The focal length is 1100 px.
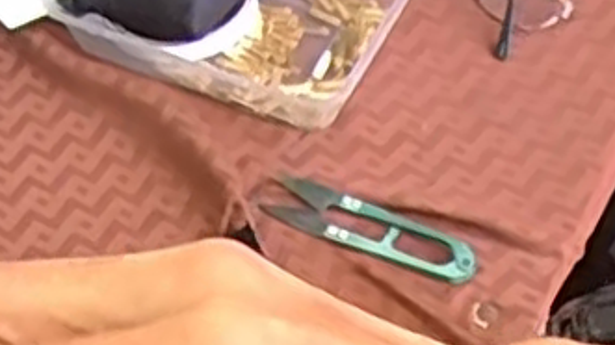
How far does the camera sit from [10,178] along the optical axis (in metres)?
0.537

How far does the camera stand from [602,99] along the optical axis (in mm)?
557

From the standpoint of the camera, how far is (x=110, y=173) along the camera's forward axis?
1.760ft

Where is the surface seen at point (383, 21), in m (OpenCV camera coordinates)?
(0.040, -0.079, 0.572)

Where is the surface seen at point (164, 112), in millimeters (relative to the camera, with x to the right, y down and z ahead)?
(-71, -30, 539)

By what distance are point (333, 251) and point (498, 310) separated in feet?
0.257

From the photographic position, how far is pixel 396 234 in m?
0.509

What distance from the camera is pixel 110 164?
0.540 metres

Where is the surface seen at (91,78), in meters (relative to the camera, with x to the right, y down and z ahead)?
(-0.111, -0.048, 0.558)

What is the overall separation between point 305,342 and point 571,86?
1.260ft

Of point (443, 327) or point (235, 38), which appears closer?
point (443, 327)

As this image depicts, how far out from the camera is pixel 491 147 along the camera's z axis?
0.544 metres

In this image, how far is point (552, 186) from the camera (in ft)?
1.735

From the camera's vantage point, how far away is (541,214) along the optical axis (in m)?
0.521

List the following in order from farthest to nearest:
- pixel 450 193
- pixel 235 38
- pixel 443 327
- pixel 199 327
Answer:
pixel 235 38 → pixel 450 193 → pixel 443 327 → pixel 199 327

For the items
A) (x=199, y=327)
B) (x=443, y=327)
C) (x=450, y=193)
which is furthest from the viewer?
(x=450, y=193)

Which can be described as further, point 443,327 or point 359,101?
point 359,101

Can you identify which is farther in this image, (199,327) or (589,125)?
(589,125)

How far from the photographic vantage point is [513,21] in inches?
23.60

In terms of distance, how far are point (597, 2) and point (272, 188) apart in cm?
21.3

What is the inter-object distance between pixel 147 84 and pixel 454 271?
0.181m

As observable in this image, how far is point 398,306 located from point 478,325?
0.035 meters

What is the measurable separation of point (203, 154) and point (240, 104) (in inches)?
1.80
